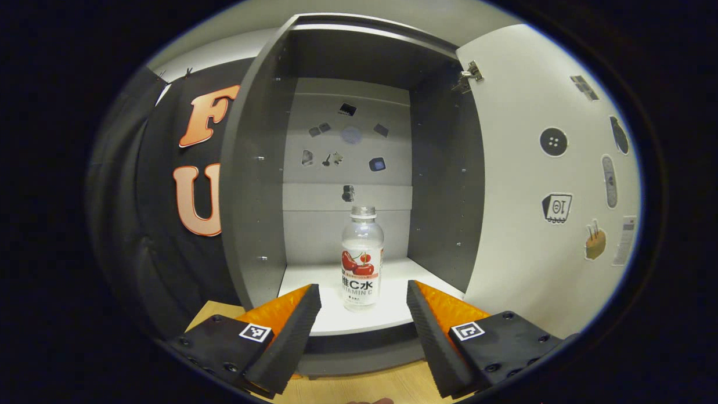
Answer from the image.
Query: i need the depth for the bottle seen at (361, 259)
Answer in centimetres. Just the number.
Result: 24.2
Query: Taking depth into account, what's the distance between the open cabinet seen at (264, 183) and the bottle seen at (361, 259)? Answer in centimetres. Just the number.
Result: 20.3
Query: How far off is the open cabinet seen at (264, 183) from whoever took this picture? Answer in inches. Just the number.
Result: 10.7
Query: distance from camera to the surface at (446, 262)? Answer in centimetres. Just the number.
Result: 34.5
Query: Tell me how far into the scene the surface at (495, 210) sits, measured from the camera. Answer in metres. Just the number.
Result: 0.218
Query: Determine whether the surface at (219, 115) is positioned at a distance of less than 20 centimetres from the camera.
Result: No.
